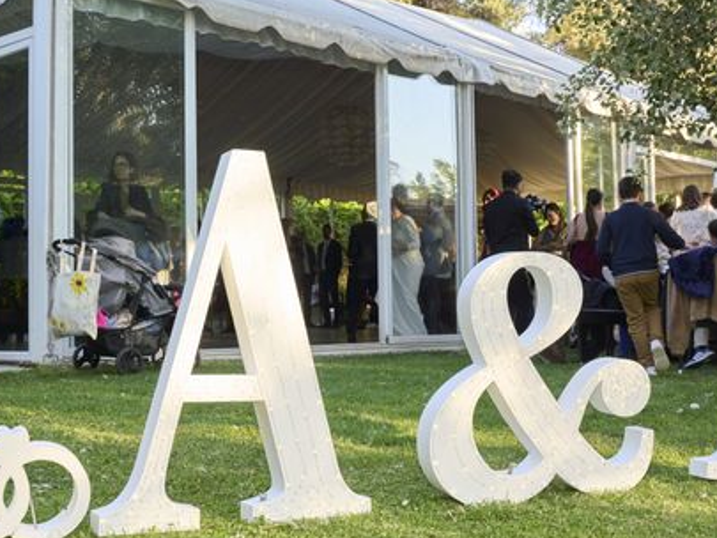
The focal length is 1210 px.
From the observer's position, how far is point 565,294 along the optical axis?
3.68 m

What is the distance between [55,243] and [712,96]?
4.49 metres

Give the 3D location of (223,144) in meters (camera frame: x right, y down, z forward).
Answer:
(-1.61, -1.49, 14.48)

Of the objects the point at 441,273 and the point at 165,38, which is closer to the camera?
the point at 165,38

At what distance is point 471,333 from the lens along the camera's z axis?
349cm

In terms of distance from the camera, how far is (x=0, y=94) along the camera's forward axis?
913 centimetres

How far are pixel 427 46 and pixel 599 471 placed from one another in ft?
25.1

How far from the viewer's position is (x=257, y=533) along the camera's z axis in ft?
10.2

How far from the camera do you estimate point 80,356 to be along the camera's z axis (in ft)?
26.7

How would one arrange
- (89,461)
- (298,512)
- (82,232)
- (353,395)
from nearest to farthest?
(298,512), (89,461), (353,395), (82,232)

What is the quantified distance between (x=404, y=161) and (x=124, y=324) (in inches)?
155

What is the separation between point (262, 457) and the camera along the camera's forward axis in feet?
14.4

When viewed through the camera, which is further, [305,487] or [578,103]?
[578,103]

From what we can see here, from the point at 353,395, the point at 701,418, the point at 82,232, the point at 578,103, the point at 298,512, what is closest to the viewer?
the point at 298,512

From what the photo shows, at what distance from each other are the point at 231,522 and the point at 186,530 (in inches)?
5.7

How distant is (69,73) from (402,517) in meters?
6.07

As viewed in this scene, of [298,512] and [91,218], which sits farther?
[91,218]

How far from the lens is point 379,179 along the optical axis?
35.4ft

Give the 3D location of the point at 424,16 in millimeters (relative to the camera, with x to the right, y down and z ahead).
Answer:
(805, -3102, 14772)

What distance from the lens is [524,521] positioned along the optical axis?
10.7 ft

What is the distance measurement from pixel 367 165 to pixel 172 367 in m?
11.8

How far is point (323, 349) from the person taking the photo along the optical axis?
1036 cm

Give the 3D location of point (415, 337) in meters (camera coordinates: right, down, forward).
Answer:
(0.52, 0.62, 11.07)
